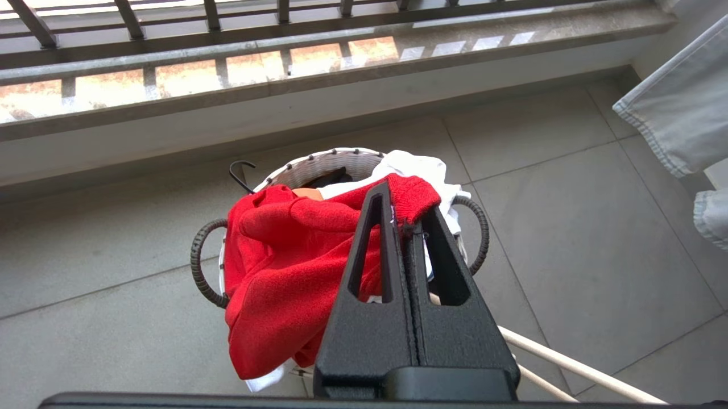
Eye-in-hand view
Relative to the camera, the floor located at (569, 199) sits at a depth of 114 cm.
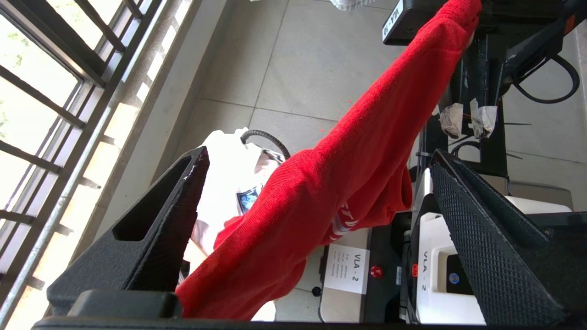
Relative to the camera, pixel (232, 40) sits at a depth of 130 cm.
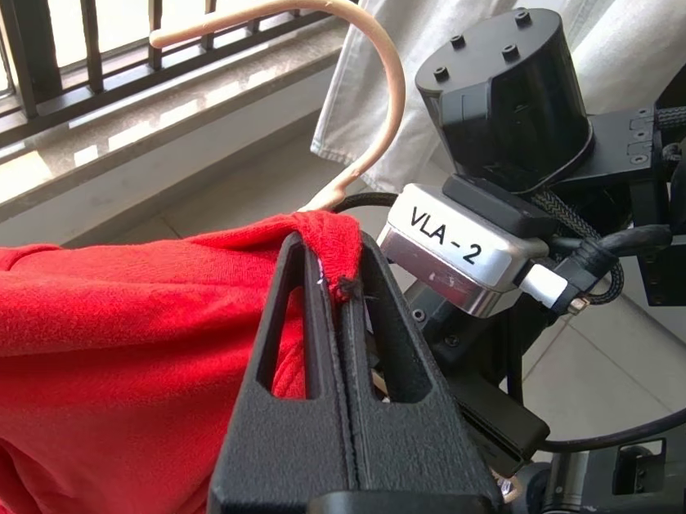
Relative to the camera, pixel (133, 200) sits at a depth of 112 cm.
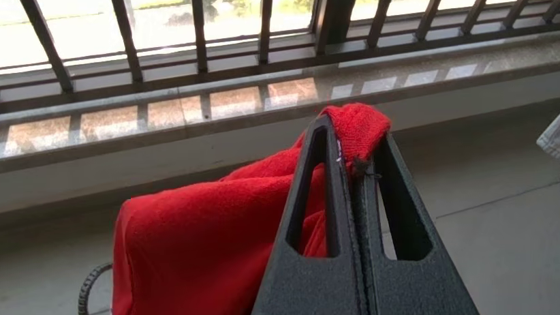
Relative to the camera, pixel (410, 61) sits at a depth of 109 cm.
